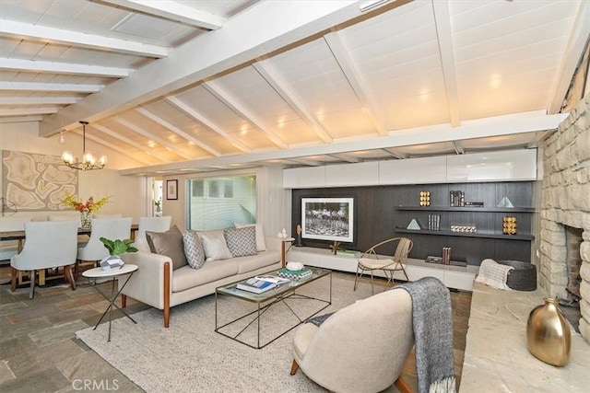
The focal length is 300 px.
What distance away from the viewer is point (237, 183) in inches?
256

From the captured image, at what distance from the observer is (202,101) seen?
4281 millimetres

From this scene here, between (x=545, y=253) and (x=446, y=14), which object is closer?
(x=446, y=14)

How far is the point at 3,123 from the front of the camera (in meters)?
5.74

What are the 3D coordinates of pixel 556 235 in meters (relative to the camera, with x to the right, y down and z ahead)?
(2.51, 0.37, 2.86)

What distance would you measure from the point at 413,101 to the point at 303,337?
9.09 ft

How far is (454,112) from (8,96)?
608 cm

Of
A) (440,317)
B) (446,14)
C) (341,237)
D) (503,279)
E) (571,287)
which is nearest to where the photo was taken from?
(440,317)

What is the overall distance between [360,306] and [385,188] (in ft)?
12.9

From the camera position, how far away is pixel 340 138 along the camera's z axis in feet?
15.0

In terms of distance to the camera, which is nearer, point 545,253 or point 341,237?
point 545,253

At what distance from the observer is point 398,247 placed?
4270mm

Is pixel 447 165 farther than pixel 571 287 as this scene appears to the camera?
Yes

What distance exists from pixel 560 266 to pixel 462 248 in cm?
171

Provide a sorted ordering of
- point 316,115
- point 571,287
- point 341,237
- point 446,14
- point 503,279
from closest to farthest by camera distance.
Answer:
point 446,14 < point 571,287 < point 503,279 < point 316,115 < point 341,237

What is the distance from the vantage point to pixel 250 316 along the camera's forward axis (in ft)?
10.9

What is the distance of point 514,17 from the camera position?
2223 mm

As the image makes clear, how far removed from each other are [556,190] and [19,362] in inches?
193

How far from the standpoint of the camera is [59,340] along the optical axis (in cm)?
271

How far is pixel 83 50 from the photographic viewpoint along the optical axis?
3.05 metres

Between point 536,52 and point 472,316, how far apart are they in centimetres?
232

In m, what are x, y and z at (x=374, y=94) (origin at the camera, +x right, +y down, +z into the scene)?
(0.90, -1.16, 3.37)

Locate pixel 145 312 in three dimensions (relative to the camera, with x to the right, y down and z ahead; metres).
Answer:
(-1.70, 1.32, 3.37)
